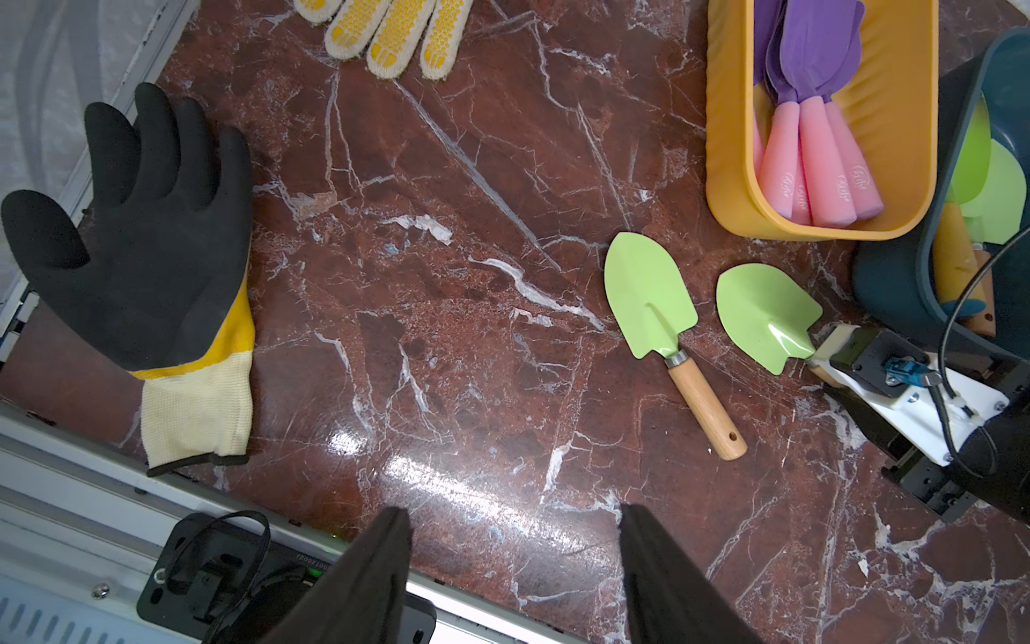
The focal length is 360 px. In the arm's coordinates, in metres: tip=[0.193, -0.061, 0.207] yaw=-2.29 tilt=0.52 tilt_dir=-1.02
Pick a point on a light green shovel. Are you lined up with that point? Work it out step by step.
Light green shovel: pixel (649, 298)
Where the gripper would land: (472, 393)
Error right in the image: about 0.152 m
Error up in the image: about 0.073 m
Image right, in the arm's axes = (cos(yaw), sin(yaw)) = (cos(-2.29), sin(-2.29)) = (-0.659, -0.752)
Image up, in the arm's axes = (-sin(yaw), cos(yaw)) = (0.752, -0.659)
Move = error right * image right + error up * image up = 0.152 * (-0.659, -0.752) + 0.073 * (0.752, -0.659) = (-0.045, -0.162) m
New position = tip + move = (0.193, -0.061) + (-0.045, -0.162) = (0.148, -0.223) m
Length of the move = sqrt((-0.045)^2 + (-0.162)^2) = 0.168 m
Lined up (within 0.02 m)? 0.168 >= 0.02, so no
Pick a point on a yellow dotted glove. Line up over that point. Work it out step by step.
Yellow dotted glove: pixel (388, 45)
Where the gripper would land: (472, 393)
Error right in the image: about -0.065 m
Error up in the image: about 0.255 m
Image right, in the arm's axes = (cos(yaw), sin(yaw)) = (cos(-2.29), sin(-2.29)) = (-0.659, -0.752)
Image up, in the arm's axes = (-sin(yaw), cos(yaw)) = (0.752, -0.659)
Move = error right * image right + error up * image up = -0.065 * (-0.659, -0.752) + 0.255 * (0.752, -0.659) = (0.235, -0.119) m
New position = tip + move = (0.193, -0.061) + (0.235, -0.119) = (0.428, -0.180) m
Length of the move = sqrt(0.235^2 + (-0.119)^2) = 0.263 m
Lined up before moving (within 0.02 m)? 0.263 >= 0.02, so no
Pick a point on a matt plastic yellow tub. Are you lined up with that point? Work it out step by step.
Matt plastic yellow tub: pixel (888, 101)
Where the gripper would land: (472, 393)
Error right in the image: about 0.350 m
Error up in the image: about 0.228 m
Image right, in the arm's axes = (cos(yaw), sin(yaw)) = (cos(-2.29), sin(-2.29)) = (-0.659, -0.752)
Image up, in the arm's axes = (-sin(yaw), cos(yaw)) = (0.752, -0.659)
Move = error right * image right + error up * image up = 0.350 * (-0.659, -0.752) + 0.228 * (0.752, -0.659) = (-0.059, -0.413) m
New position = tip + move = (0.193, -0.061) + (-0.059, -0.413) = (0.134, -0.474) m
Length of the move = sqrt((-0.059)^2 + (-0.413)^2) = 0.417 m
Lined up (within 0.02 m)? 0.417 >= 0.02, so no
